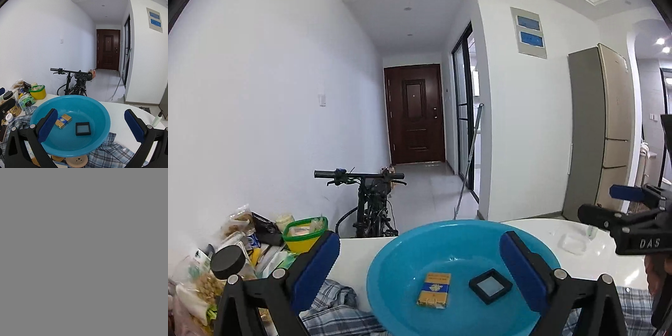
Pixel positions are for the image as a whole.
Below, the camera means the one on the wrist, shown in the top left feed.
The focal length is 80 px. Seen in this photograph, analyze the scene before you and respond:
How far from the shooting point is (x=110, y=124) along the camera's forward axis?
1.192 feet

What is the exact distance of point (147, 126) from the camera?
54 mm

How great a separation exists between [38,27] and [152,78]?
92.82 inches

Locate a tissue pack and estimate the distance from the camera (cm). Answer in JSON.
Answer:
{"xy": [27, 101], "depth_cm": 48.3}

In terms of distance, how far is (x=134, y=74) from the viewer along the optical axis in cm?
140.9

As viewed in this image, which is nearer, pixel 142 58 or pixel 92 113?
pixel 92 113

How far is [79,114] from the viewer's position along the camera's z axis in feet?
1.40

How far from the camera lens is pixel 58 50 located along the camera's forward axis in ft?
5.01

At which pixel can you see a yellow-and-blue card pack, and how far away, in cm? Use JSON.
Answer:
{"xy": [64, 120], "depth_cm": 37.7}

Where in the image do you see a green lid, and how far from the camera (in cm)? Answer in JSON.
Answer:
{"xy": [43, 88], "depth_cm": 59.5}

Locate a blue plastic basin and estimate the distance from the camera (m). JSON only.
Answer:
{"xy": [70, 146], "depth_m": 0.259}

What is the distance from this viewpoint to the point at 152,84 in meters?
1.33

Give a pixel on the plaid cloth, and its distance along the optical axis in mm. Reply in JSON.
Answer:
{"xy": [116, 151], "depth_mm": 215}

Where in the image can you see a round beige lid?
(76, 160)

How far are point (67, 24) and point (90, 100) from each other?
79.82 inches

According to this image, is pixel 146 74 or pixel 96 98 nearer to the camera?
pixel 146 74

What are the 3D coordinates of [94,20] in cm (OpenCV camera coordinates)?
(40.6, -281.6, 266.0)

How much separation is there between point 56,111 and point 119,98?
2164mm

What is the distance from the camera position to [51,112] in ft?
0.30

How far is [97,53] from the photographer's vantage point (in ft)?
13.31

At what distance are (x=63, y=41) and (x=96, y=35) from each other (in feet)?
9.36

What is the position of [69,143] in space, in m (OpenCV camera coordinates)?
(-0.071, 0.260, 0.270)

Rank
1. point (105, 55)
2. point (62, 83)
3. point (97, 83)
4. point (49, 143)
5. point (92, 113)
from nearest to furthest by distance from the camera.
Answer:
point (49, 143) < point (92, 113) < point (62, 83) < point (97, 83) < point (105, 55)
